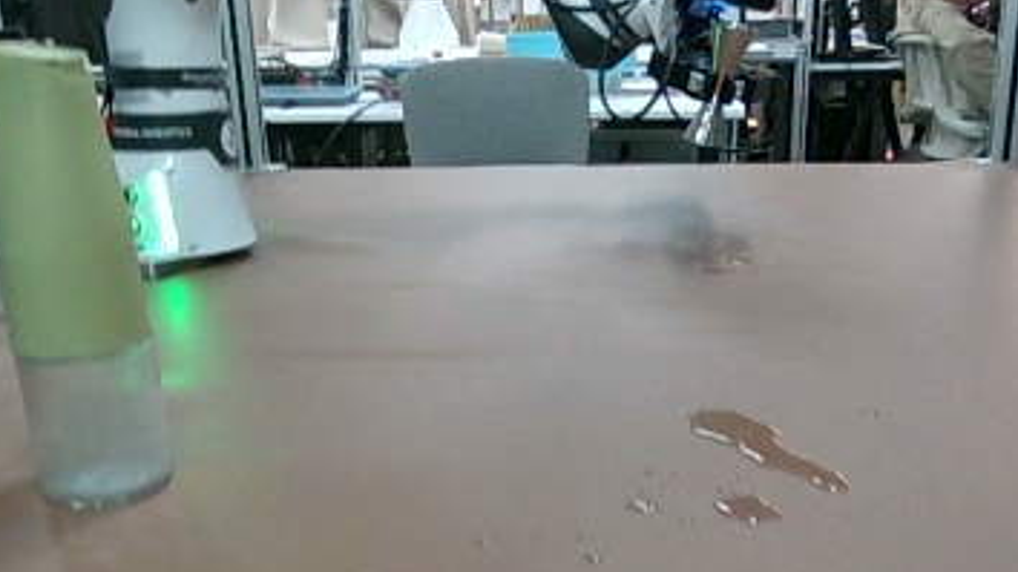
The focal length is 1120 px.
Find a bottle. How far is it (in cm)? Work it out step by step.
Location: (79, 274)
Opposite edges: (27, 41), (113, 504)
Size in the image = sqrt((113 - 27)^2 + (504 - 41)^2) = 471 px
True size: about 23.8 cm
Distance from the camera = focal length * true size / size in the image = 1120 * 23.8 / 471 = 56.6 cm
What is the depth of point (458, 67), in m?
2.618
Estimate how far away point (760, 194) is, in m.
1.457
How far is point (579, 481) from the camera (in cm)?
61.7
